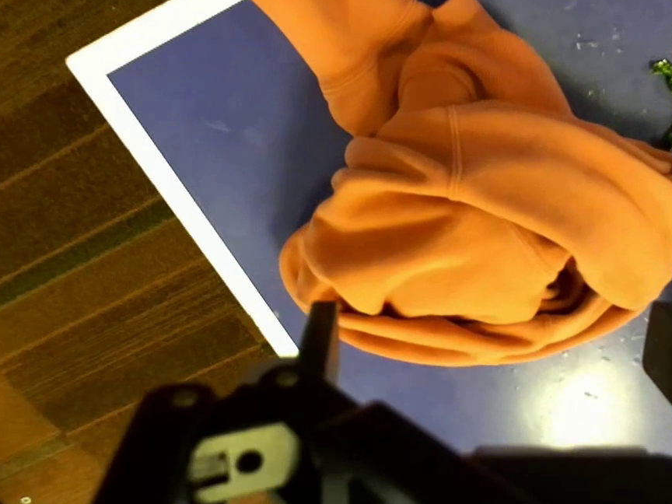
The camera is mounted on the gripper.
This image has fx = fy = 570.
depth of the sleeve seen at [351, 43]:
36.6 centimeters
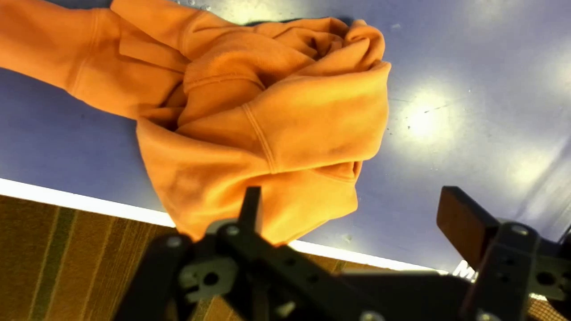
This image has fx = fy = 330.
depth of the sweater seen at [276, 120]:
32.8 centimeters
